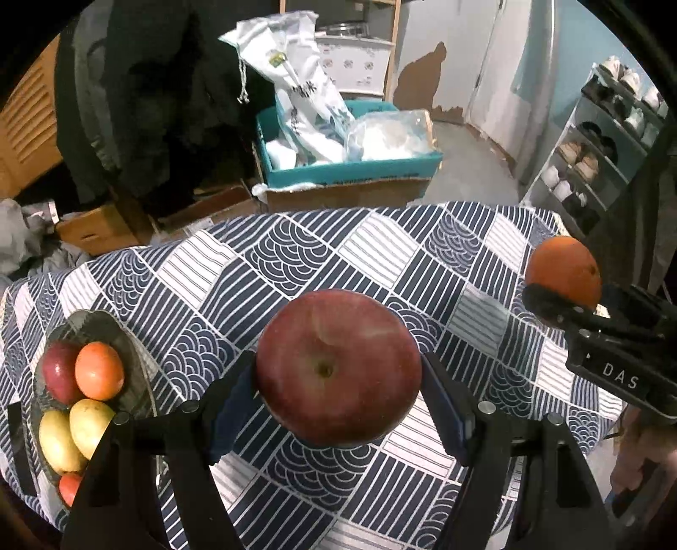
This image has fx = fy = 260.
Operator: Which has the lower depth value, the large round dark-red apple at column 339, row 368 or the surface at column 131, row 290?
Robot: the large round dark-red apple at column 339, row 368
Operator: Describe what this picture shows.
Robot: A gripper holds a dark red, apple-like fruit above a table with a navy and white patterned cloth, with a dish of fruit on the left, a second gripper holding an orange fruit on the right, and a cluttered room behind.
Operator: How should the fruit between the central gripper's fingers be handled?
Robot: Hold it with a gentle, even grip around its sides so it doesn't bruise or slip.
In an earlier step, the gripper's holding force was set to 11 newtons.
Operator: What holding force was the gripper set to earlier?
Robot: The holding force was set to 11 newtons.
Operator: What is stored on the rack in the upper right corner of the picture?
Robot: Pairs of shoes
